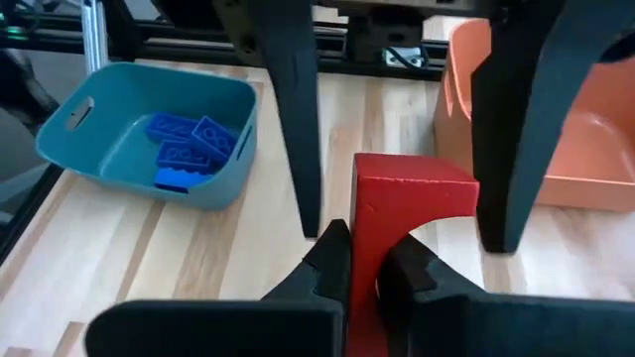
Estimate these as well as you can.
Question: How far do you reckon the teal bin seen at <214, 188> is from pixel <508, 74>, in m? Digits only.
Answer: 0.269

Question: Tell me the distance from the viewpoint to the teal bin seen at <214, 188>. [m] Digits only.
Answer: 0.308

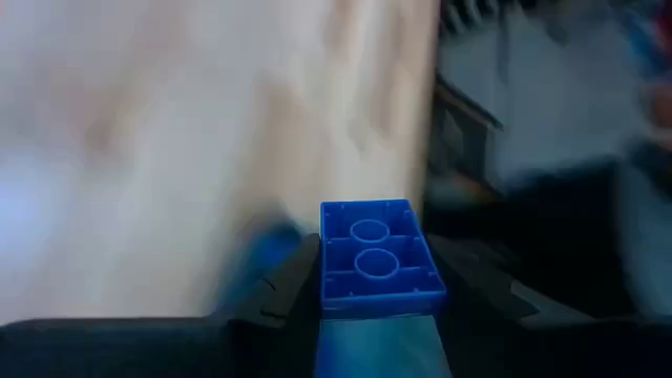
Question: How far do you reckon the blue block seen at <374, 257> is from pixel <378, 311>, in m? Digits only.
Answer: 0.014

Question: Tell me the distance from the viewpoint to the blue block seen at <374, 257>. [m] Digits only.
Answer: 0.094

